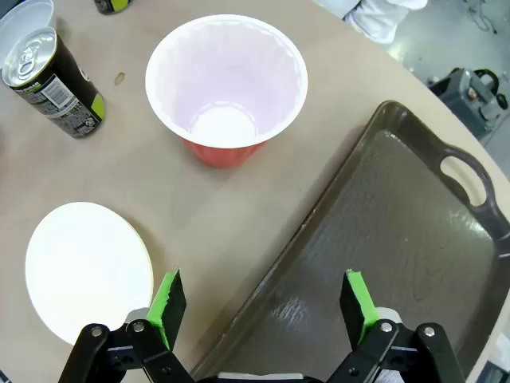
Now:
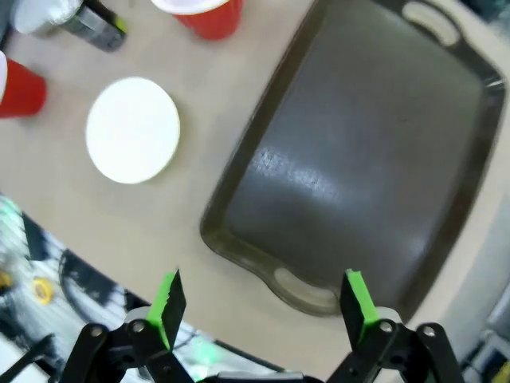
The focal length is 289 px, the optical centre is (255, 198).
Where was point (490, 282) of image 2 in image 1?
out of view
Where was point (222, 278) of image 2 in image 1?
out of view
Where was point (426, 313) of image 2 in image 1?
out of view
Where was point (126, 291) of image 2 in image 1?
out of view
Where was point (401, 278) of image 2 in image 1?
out of view
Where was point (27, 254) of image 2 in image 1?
out of view
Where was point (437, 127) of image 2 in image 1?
[449, 302]
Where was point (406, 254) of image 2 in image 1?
out of view
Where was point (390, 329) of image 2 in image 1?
on the gripper
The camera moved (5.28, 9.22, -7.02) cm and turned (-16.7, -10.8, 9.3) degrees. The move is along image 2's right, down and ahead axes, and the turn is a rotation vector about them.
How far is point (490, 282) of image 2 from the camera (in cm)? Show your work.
In image 1: out of view, so can't triangulate
Depth by eye ≈ 102.4 cm
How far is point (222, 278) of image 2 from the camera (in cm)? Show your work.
In image 1: out of view, so can't triangulate
Depth by eye ≈ 34.8 cm
